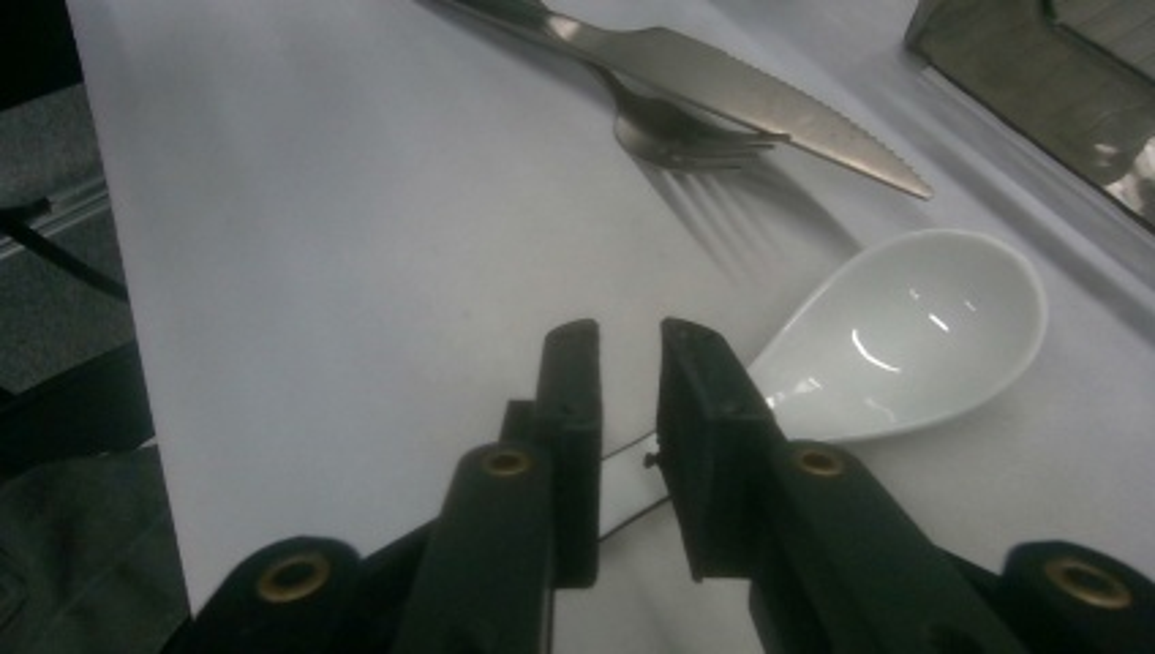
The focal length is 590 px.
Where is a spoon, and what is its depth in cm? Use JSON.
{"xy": [905, 333], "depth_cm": 13.4}
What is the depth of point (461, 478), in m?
0.066
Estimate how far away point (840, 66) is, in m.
0.190
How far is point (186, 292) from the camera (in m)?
0.177
